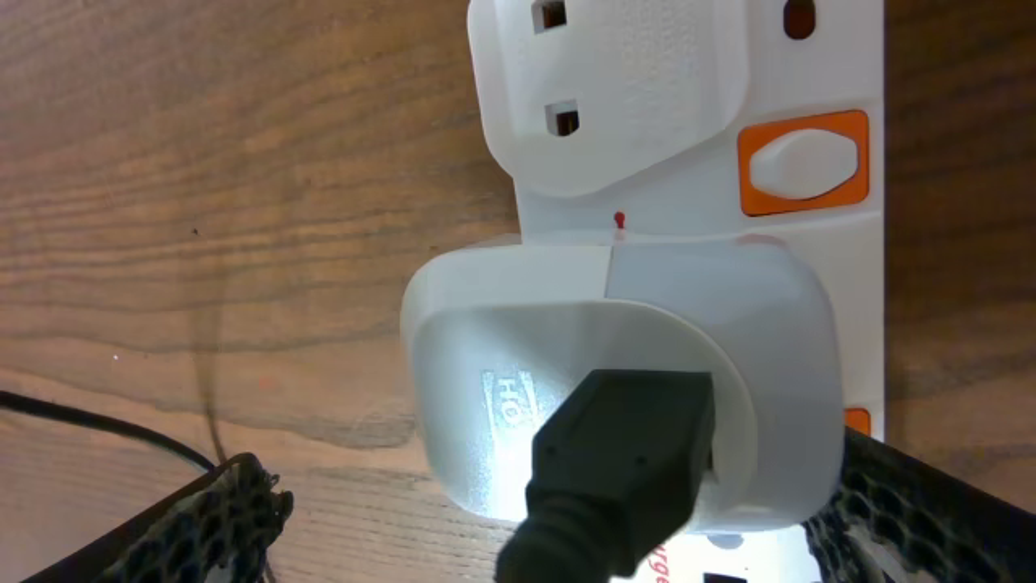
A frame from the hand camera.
Find the true width of the orange switch. The orange switch: about 0.020 m.
Looking at this photo, what's the depth of the white adapter? I'd say 0.068 m.
